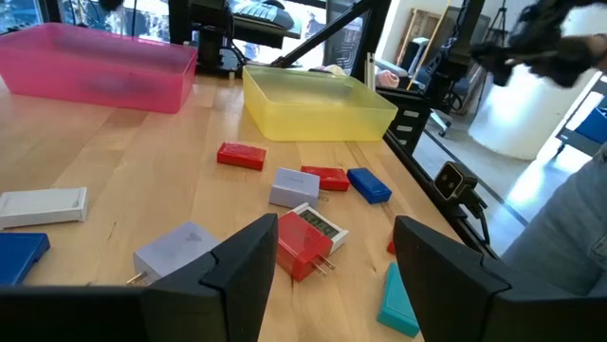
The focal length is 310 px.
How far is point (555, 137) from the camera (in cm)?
322.0
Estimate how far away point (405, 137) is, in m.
0.890
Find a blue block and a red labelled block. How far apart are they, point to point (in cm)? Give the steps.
Blue block: at (374, 190), depth ≈ 41.3 cm
Red labelled block: at (304, 245), depth ≈ 28.6 cm
Offset in the image plane ≈ 10.2 cm
Depth offset = 41.3 − 28.6 = 12.7 cm
Straight-line distance = √(offset in the image plane² + depth offset²) = √(10.2² + 12.7²) = 16.3 cm
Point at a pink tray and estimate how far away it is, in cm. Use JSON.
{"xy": [66, 62], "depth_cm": 42.8}
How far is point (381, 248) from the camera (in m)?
0.345
